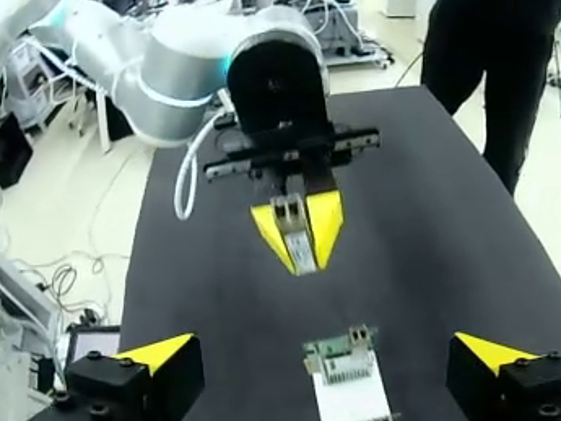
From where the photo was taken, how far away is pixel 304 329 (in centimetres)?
43.1

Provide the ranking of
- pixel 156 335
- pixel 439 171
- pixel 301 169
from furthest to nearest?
pixel 439 171 > pixel 156 335 > pixel 301 169

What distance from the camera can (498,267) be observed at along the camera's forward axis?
1.386 ft

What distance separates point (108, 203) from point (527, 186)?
2.398 meters

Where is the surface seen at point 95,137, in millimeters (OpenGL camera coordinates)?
(-1578, 610, -2552)

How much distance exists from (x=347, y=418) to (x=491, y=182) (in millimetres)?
463

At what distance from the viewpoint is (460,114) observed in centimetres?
194.2

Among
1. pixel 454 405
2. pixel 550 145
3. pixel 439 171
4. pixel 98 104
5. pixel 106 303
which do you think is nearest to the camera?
pixel 454 405

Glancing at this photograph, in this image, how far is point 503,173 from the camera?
1105 mm

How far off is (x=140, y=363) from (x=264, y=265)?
43.5 cm

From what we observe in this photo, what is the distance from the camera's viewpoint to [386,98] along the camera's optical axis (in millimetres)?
763

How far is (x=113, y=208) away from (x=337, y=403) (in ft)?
6.183

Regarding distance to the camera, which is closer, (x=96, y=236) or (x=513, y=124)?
(x=513, y=124)

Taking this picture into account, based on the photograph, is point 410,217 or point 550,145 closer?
point 410,217

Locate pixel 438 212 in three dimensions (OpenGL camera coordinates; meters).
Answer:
(0.252, -0.002, -0.513)

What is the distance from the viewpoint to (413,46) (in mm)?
2767

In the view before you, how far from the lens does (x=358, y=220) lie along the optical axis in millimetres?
534

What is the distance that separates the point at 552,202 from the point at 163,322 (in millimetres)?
1811

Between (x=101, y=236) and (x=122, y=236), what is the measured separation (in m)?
0.166

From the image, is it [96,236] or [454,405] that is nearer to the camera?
[454,405]

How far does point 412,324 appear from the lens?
40.1cm

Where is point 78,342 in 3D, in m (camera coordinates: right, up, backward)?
(-0.669, -0.407, -0.915)

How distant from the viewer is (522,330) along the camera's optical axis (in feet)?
1.149
